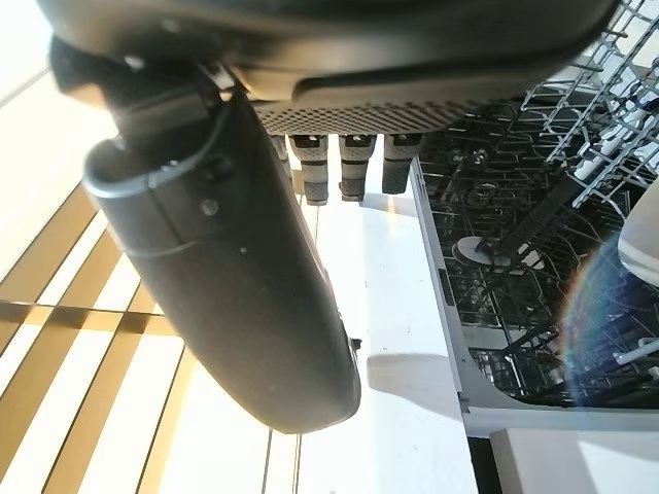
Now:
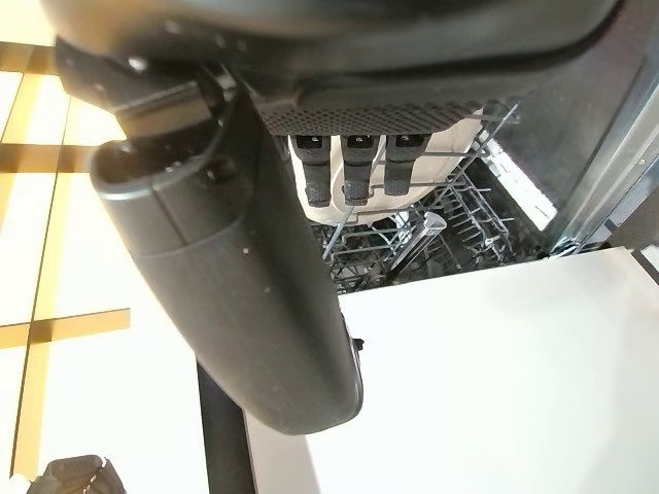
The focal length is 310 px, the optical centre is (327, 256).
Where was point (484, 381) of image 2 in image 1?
out of view
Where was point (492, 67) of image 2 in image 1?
on the gripper
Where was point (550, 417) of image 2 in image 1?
out of view
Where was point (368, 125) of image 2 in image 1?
on the gripper
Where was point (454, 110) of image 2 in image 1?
on the gripper
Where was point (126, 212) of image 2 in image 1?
on the gripper
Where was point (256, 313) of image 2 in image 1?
on the gripper
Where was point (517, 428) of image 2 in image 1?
out of view
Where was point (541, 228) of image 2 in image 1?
out of view
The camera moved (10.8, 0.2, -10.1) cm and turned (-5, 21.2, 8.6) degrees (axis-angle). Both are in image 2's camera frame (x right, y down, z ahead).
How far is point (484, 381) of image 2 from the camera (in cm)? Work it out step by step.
Match in image 1: out of view, so can't triangulate
Depth by eye ≈ 33.8 cm
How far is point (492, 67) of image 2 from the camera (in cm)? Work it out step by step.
Match in image 1: it moves with the camera, so can't triangulate
Depth by eye ≈ 5.3 cm
